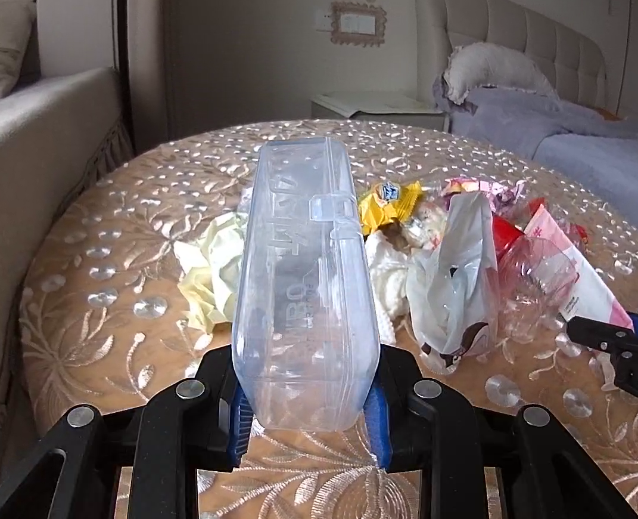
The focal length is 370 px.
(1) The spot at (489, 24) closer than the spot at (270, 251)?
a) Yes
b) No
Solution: b
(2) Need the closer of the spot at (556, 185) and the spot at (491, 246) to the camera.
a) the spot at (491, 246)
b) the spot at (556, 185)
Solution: a
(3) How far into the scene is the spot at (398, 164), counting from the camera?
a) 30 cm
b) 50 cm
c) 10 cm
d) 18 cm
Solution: b
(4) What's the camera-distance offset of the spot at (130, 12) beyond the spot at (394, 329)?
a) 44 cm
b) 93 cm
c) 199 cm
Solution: a
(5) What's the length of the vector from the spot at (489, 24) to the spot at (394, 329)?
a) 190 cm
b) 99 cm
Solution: a
